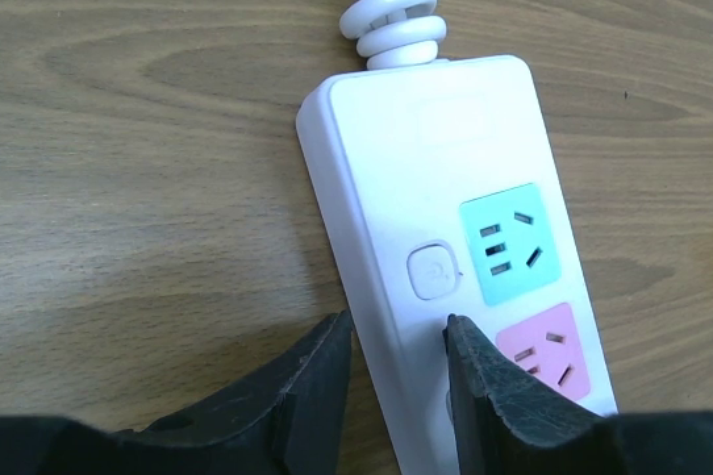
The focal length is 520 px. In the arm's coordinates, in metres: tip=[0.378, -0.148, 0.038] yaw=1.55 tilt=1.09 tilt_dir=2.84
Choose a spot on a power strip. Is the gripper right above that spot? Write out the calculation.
Power strip: at (430, 162)
Spot straight below the gripper: (397, 324)
Offset right in the image ≈ 0.007 m
Offset up in the image ≈ 0.048 m
Image right, in the arm's axes = (cos(yaw), sin(yaw)) = (cos(1.55), sin(1.55)) = (0.021, 1.000)
Image up, in the arm's axes = (-sin(yaw), cos(yaw)) = (-1.000, 0.021)
Move = offset right * image right + offset up * image up = 0.007 * (0.021, 1.000) + 0.048 * (-1.000, 0.021) = (-0.048, 0.008) m
Goal = tip + move = (0.378, -0.148) + (-0.048, 0.008) = (0.330, -0.140) m
Distance to move = sqrt((-0.048)^2 + 0.008^2) = 0.049 m
Lined up (within 0.02 m)? 0.049 >= 0.02, so no
